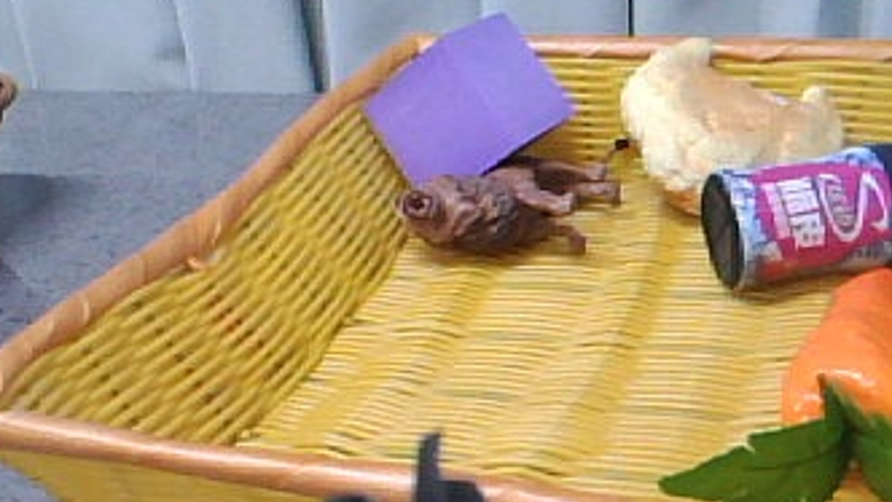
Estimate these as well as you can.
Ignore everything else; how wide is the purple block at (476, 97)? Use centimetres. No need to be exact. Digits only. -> 8
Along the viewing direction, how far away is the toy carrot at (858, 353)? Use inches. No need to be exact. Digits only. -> 15
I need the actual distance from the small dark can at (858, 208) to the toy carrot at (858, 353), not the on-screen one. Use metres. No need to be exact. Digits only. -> 0.13
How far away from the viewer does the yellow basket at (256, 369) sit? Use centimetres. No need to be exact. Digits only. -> 47
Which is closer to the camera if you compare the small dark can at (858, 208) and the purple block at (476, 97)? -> small dark can
